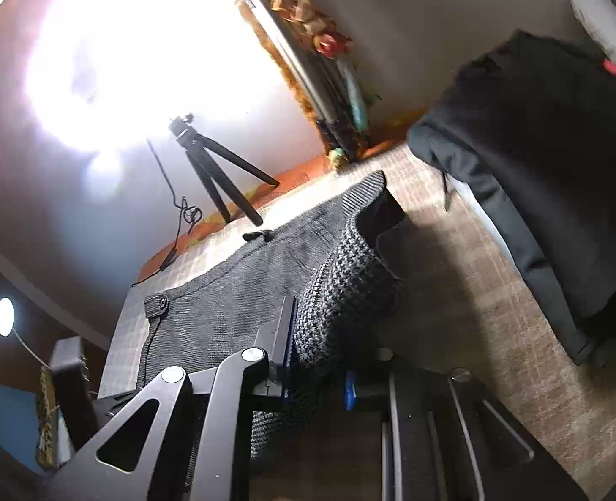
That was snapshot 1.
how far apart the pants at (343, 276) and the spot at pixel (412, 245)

14.4 centimetres.

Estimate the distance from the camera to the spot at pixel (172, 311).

32.5 centimetres.

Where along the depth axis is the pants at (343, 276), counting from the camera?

9.3 centimetres.

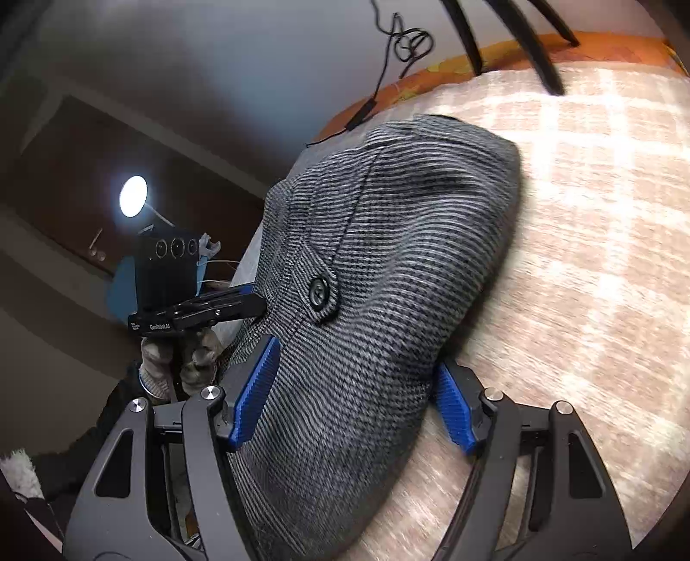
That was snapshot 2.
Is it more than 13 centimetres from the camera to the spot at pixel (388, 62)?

Yes.

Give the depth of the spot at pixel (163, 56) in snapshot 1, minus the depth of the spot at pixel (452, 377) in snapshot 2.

16.9 centimetres.

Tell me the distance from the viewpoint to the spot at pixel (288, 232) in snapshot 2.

18.1 centimetres.

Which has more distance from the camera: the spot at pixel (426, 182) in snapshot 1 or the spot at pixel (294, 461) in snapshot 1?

The spot at pixel (426, 182) in snapshot 1.

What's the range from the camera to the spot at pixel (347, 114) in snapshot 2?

39.0 centimetres.

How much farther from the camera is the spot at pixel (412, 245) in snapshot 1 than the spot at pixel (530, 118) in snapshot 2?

10.8 centimetres.

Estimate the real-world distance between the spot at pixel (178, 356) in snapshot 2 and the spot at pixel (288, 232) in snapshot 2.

17.5 centimetres.

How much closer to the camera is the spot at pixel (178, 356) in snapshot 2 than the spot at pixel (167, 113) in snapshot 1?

10.8 centimetres.

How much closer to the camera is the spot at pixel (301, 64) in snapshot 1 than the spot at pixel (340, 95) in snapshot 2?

14.2 centimetres.

